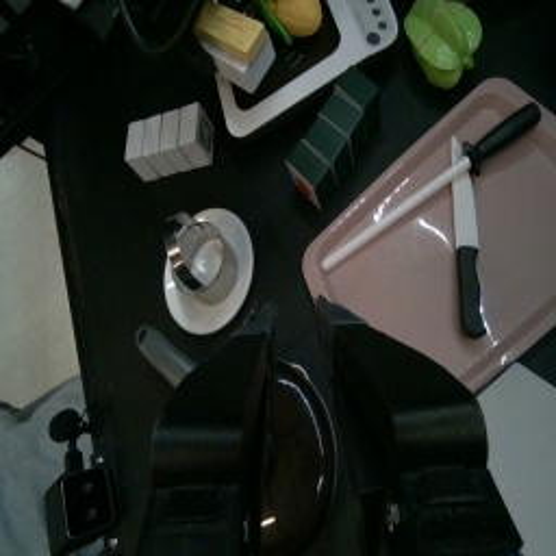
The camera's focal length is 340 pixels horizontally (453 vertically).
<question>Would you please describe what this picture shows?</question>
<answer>A black gripper reaches over a dark table holding a pink tray with a knife and a sharpening rod, a pan, a small white plate with a metal-and-clear item on it, rows of blocks, and a white-framed device with food-like items on top.</answer>
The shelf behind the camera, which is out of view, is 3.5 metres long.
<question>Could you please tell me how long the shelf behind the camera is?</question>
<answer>The shelf behind the camera is 3.5 metres long.</answer>
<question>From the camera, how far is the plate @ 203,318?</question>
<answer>33 cm</answer>
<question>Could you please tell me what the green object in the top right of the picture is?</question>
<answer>A star fruit, real or imitation</answer>
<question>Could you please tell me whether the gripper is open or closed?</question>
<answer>The gripper is open, with a gap between its two black jaws.</answer>
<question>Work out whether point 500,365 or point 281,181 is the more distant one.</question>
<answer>Point 281,181</answer>
